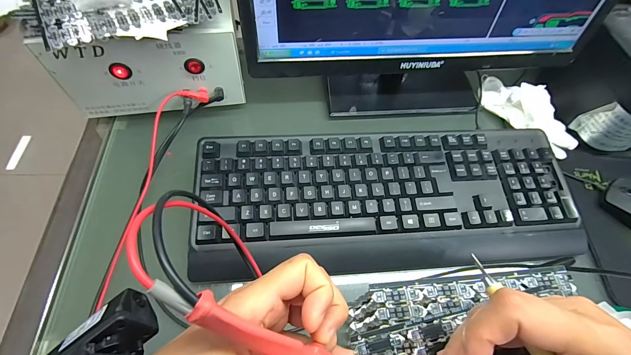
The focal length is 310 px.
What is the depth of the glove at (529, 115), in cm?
44.4
